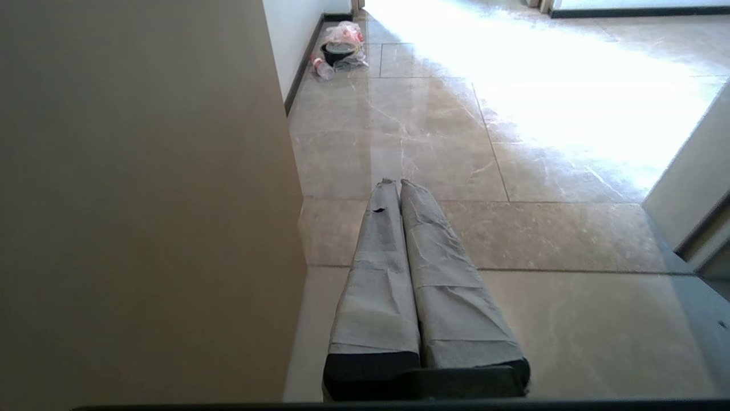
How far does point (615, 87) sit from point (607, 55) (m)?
0.347 m
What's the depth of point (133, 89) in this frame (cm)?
29.7 cm
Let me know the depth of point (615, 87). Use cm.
156.8 cm
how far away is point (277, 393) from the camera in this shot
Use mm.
678 mm
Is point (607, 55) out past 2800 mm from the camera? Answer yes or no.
no
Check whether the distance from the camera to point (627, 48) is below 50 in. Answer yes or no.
no
